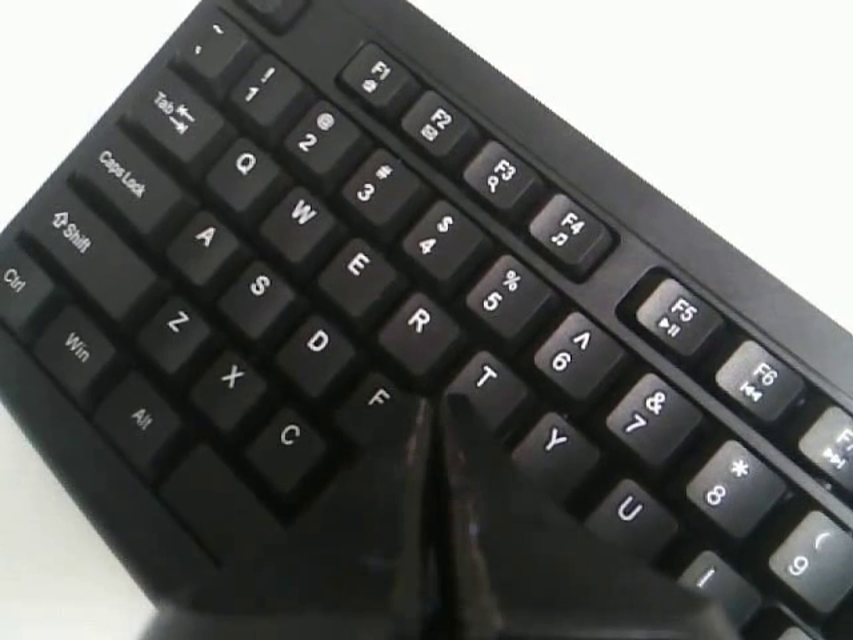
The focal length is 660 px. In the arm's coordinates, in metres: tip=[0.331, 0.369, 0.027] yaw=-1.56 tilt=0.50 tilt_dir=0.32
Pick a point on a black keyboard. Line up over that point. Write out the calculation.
Black keyboard: at (321, 219)
Spot straight below the gripper: (446, 463)
Error right in the picture ≈ -0.029 m
Error up in the picture ≈ 0.053 m
Picture right, in the arm's axes = (cos(yaw), sin(yaw)) = (cos(-1.56), sin(-1.56)) = (0.011, -1.000)
Picture up, in the arm's axes = (-sin(yaw), cos(yaw)) = (1.000, 0.011)
Move = error right * picture right + error up * picture up = -0.029 * (0.011, -1.000) + 0.053 * (1.000, 0.011) = (0.053, 0.030) m
Goal = tip + move = (0.331, 0.369) + (0.053, 0.030) = (0.384, 0.399) m
Length of the move = sqrt(0.053^2 + 0.030^2) = 0.061 m
Lined up to begin with (within 0.02 m)? 0.061 >= 0.02, so no
